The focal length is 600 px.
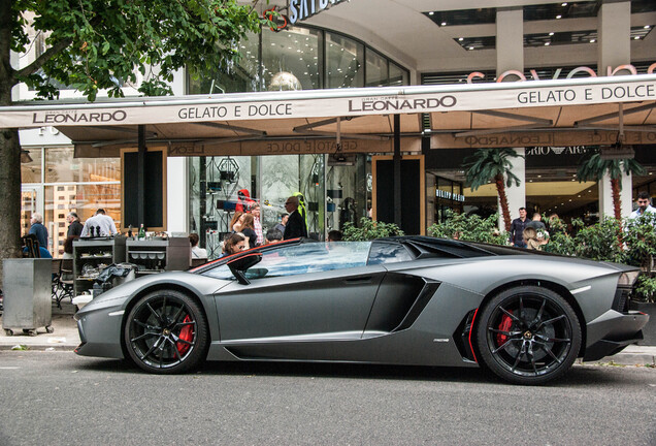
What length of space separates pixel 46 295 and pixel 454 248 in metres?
5.11

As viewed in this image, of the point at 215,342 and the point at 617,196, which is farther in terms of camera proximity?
the point at 617,196

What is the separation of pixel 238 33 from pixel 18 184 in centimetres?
413

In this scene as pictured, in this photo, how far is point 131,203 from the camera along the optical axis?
1013 centimetres

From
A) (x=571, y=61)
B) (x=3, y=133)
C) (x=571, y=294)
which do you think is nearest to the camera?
(x=571, y=294)

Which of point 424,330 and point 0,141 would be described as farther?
point 0,141

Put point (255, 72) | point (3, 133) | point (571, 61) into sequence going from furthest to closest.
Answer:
1. point (571, 61)
2. point (255, 72)
3. point (3, 133)

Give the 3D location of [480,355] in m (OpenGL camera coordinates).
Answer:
(1.16, -1.01, -4.59)

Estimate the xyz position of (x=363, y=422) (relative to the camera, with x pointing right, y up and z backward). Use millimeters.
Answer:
(214, -1203, -3627)

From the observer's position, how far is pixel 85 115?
26.4 feet

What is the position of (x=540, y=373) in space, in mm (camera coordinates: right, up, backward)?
(1593, -1122, -4500)

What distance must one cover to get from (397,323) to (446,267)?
22.6 inches

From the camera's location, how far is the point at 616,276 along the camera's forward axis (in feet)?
14.8

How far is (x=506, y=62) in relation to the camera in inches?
695

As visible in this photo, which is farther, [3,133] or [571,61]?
[571,61]

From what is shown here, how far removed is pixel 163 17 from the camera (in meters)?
8.85

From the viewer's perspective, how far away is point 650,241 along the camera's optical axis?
6785mm

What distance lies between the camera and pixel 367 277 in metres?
4.73

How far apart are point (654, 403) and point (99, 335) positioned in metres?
4.29

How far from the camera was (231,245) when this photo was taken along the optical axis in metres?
7.82

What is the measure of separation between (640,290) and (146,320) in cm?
529

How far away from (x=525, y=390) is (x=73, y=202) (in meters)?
16.0

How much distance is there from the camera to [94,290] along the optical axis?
7.55 metres
